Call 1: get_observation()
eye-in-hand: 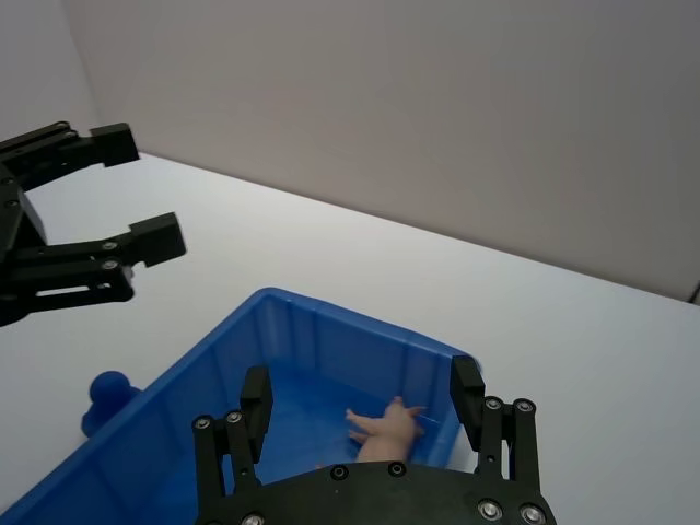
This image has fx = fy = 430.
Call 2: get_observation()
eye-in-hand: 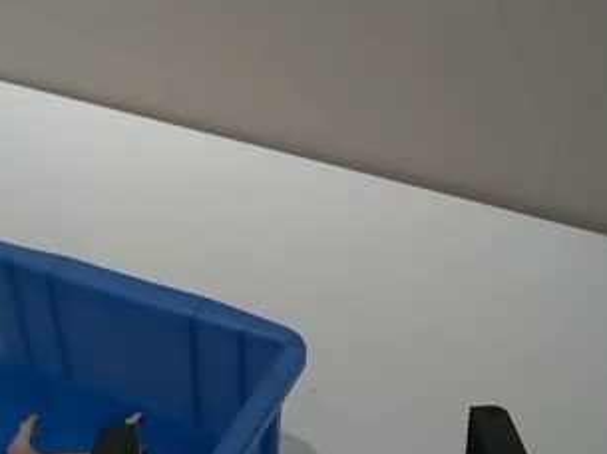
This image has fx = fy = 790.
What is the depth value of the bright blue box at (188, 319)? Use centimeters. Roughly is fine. 33
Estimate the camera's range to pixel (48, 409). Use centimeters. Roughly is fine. 37
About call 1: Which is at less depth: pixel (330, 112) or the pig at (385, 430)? pig at (385, 430)
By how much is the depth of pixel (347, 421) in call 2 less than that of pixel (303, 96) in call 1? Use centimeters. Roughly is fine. 18
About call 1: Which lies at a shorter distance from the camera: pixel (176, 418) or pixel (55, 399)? pixel (176, 418)
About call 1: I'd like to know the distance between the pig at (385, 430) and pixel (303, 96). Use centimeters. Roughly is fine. 43
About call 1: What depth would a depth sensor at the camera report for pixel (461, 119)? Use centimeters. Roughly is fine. 47
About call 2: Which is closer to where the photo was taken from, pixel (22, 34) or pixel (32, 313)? pixel (32, 313)
